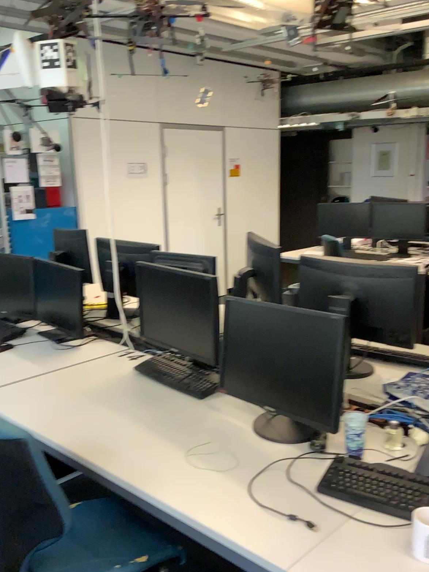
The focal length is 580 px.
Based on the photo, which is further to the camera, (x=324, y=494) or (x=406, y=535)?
(x=324, y=494)

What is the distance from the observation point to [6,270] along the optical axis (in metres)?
3.49

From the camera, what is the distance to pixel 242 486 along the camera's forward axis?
1.63 meters

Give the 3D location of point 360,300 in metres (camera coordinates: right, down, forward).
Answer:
(0.62, 0.06, 2.45)

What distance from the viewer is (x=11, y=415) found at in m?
2.13

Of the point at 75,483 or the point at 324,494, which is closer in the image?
the point at 324,494

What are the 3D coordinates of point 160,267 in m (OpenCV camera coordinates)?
(-0.23, -0.08, 2.45)

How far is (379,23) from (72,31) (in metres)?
1.45

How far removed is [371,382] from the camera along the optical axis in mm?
2386

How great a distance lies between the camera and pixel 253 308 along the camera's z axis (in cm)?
202

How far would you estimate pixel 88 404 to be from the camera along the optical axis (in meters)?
2.25

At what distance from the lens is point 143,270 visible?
8.23 feet

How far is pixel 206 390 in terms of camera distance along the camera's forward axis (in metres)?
2.31

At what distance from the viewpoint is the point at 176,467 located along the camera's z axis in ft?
5.76

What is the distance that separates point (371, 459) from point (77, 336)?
74.5 inches

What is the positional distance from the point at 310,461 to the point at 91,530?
77 cm

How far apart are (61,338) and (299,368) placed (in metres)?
1.66

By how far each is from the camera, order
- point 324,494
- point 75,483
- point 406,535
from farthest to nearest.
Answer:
point 75,483 → point 324,494 → point 406,535

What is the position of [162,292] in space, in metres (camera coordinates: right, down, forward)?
(-0.22, 0.03, 2.44)

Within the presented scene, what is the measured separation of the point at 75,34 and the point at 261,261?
134cm

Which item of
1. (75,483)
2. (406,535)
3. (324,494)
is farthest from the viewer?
(75,483)

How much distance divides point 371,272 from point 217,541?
1.42m
